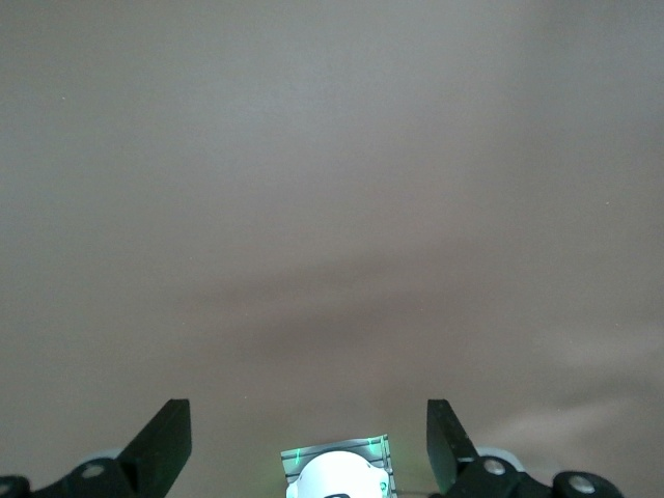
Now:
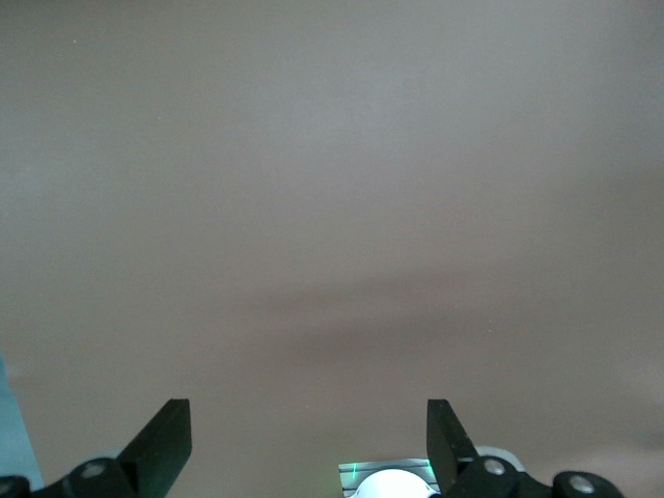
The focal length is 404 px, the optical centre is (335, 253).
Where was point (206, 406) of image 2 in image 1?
[140, 404]
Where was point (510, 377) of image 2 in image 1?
[443, 353]
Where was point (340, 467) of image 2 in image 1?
[283, 454]
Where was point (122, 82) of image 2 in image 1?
[20, 56]
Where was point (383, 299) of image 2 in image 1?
[318, 284]
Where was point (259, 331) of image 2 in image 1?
[193, 323]
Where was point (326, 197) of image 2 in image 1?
[256, 183]
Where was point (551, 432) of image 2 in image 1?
[481, 402]
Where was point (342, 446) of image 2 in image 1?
[284, 433]
